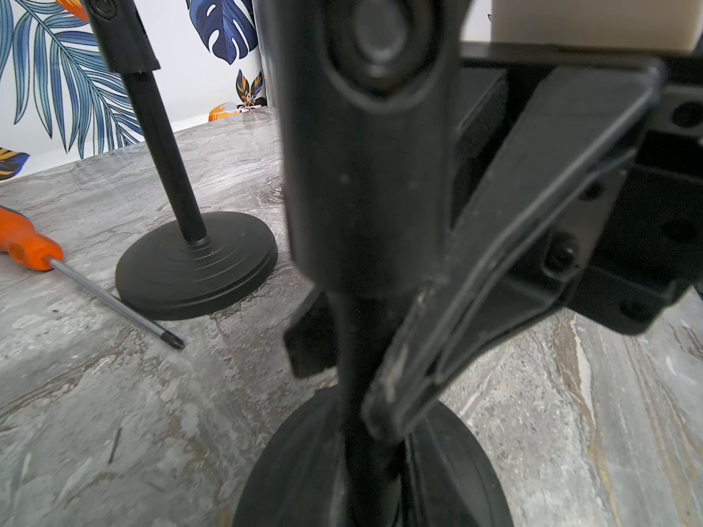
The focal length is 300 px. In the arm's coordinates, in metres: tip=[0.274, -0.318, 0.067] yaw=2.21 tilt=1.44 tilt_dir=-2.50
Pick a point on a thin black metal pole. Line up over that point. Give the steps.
Thin black metal pole: at (142, 88)
Spot straight below the gripper: (375, 494)
Error right in the picture ≈ -0.135 m
Error up in the picture ≈ 0.134 m
Picture right, in the arm's axes = (cos(yaw), sin(yaw)) = (cos(2.21), sin(2.21)) = (-0.597, 0.803)
Picture up, in the arm's axes = (-sin(yaw), cos(yaw)) = (-0.803, -0.597)
Move = error right × picture right + error up × picture up = -0.135 × (-0.597, 0.803) + 0.134 × (-0.803, -0.597) = (-0.027, -0.188) m
Goal = tip + move = (0.274, -0.318) + (-0.027, -0.188) = (0.247, -0.506) m
Length of the move = √((-0.027)² + (-0.188)²) = 0.190 m
Lined up already (within 0.02 m)? 0.190 ≥ 0.02, so no
